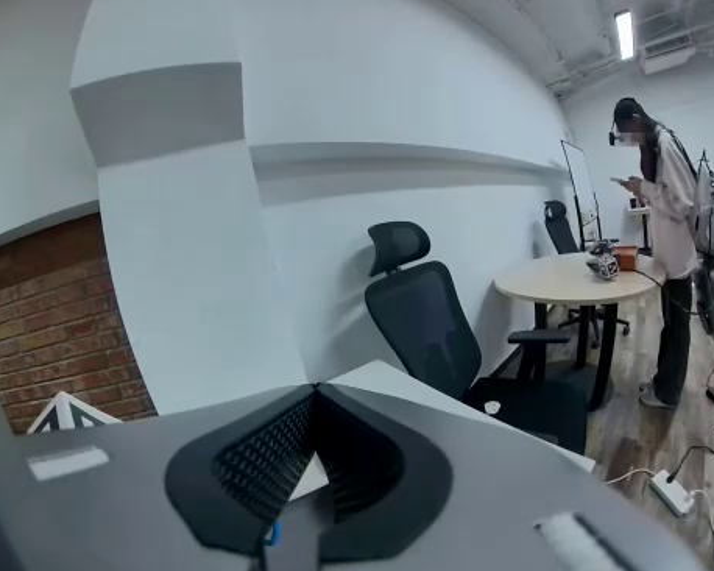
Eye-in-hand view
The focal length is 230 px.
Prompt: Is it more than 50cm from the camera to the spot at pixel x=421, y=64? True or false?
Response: True.

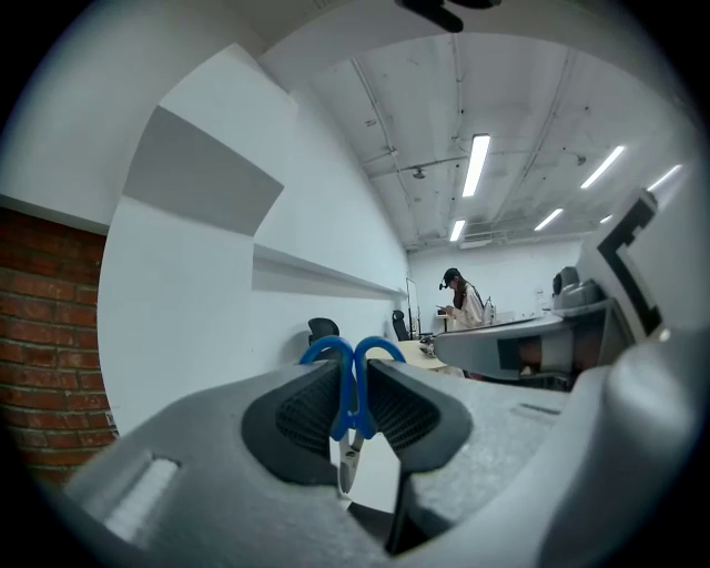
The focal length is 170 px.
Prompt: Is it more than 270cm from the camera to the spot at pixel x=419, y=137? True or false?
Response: False.

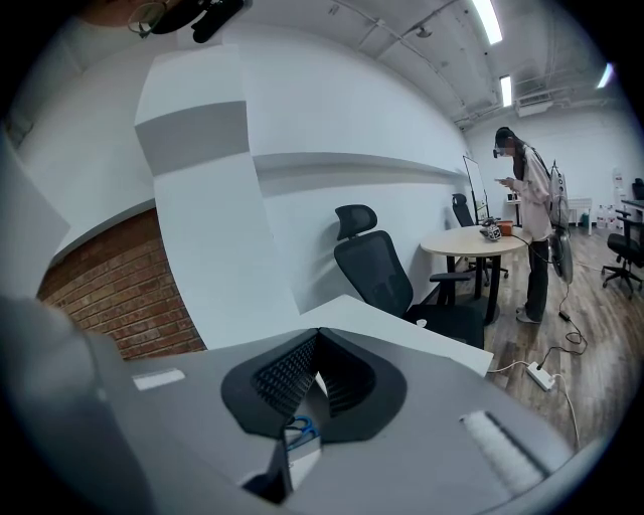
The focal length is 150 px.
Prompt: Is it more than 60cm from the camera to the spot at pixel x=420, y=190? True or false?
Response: True.

